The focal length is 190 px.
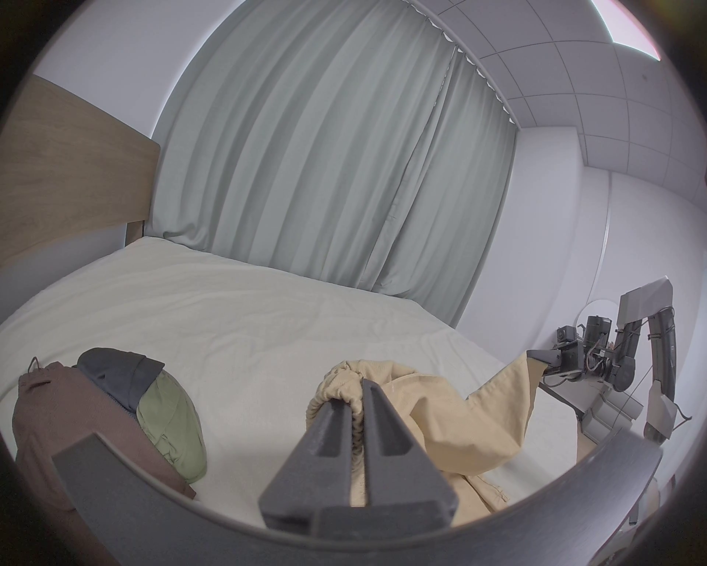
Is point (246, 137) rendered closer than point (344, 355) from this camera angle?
No

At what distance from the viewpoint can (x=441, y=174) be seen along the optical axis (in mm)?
1296

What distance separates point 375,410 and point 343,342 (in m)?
0.55

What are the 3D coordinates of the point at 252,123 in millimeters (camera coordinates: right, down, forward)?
(-517, -821, 730)

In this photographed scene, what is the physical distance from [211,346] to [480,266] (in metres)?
2.30

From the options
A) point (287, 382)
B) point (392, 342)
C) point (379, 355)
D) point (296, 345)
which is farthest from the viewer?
point (392, 342)

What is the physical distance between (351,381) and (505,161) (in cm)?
264.6

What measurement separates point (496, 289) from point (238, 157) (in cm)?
240.3

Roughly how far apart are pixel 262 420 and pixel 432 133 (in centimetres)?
172.6

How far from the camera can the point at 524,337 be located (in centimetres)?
145.3

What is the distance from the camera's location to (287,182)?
94.1cm

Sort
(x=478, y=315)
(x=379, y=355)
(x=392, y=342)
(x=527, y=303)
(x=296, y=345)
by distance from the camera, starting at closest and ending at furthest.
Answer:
(x=296, y=345) < (x=379, y=355) < (x=392, y=342) < (x=527, y=303) < (x=478, y=315)

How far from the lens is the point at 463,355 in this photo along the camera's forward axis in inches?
32.44

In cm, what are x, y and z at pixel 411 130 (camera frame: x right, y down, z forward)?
(41.7, -109.2, 111.3)

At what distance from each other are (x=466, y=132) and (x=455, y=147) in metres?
0.25

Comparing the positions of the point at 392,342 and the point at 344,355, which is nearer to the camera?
the point at 344,355

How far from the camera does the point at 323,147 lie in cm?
94.4

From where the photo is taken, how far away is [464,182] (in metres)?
1.42

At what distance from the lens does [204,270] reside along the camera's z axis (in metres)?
0.66

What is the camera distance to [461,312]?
1974 millimetres

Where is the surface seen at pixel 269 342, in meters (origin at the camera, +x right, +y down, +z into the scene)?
(-0.213, 0.151, 0.451)

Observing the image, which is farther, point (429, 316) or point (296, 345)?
point (429, 316)

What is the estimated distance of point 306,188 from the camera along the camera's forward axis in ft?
3.30
